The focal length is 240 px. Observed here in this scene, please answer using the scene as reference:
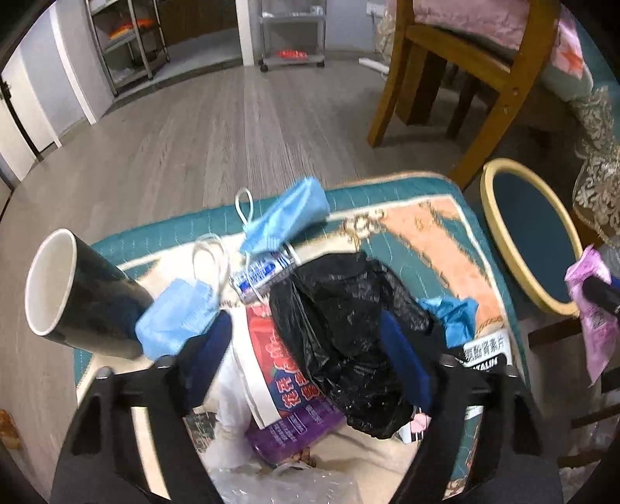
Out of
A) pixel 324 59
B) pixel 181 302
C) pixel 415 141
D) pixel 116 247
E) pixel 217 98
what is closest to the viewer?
pixel 181 302

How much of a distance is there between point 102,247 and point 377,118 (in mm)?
702

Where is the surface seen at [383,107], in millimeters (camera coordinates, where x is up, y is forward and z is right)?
(406, 548, 209)

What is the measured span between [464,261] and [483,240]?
0.153ft

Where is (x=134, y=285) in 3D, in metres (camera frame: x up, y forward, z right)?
(-0.028, 0.173, -0.157)

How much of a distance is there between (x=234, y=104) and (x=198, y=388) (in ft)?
3.297

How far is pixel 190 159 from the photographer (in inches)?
24.83

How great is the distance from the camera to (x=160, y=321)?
0.157 m

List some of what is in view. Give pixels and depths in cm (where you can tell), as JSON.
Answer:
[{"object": "red-and-purple packet", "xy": [286, 383], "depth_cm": 15.1}, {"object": "black paper cup", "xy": [81, 294]}, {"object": "black plastic bag", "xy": [349, 310], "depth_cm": 14.4}, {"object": "white box", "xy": [486, 348], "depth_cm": 15.7}, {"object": "rug", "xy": [406, 224], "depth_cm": 23.5}]

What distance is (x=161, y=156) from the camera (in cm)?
64.9

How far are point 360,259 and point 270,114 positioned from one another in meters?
0.773

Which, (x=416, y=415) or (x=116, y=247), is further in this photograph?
(x=116, y=247)

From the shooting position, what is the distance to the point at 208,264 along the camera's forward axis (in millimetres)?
214

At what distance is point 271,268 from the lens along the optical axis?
204mm

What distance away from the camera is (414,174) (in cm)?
28.2

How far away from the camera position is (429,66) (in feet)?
1.636

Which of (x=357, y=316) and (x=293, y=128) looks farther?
(x=293, y=128)

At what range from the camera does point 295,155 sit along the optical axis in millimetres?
626
